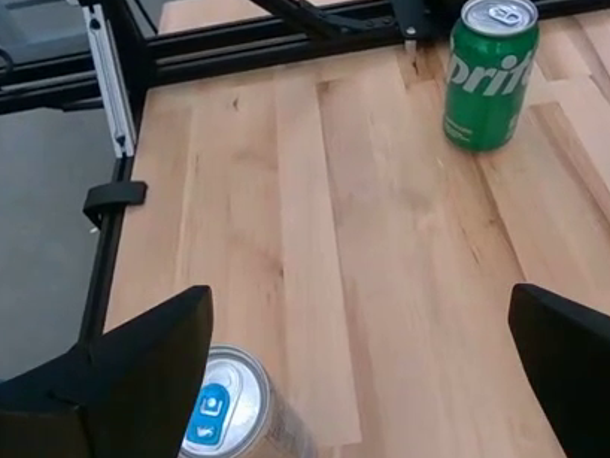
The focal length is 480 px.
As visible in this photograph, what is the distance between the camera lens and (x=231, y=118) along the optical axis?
20.39 inches

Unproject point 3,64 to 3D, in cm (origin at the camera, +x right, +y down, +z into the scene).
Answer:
(-37.8, -20.6, 61.2)

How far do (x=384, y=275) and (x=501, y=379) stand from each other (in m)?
0.11

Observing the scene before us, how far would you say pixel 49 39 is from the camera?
231.6 cm

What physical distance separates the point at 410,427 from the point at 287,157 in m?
0.27

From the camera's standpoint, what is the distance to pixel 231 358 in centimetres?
22.2

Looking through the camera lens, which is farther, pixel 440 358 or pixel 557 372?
pixel 440 358

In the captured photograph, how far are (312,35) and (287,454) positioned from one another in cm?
43.7

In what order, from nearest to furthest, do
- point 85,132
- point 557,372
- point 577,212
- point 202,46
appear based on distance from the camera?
point 557,372 → point 577,212 → point 202,46 → point 85,132

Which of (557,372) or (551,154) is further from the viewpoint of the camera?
(551,154)

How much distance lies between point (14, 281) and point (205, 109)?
1.32m

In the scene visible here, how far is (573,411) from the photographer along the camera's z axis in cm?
8.4

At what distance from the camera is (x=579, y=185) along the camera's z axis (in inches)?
15.71

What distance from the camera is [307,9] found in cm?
51.1

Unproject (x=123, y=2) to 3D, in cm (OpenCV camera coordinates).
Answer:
(-18.8, -23.5, 50.0)

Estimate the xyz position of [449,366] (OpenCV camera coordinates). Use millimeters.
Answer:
(101, 95, 334)

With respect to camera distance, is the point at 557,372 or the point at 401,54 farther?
the point at 401,54

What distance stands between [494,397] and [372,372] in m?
0.08

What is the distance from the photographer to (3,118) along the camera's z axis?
204.3cm

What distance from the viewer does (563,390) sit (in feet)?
0.28

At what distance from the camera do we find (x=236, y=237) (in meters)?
0.43

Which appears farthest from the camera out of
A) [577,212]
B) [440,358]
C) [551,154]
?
[551,154]

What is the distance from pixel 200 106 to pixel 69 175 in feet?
4.73
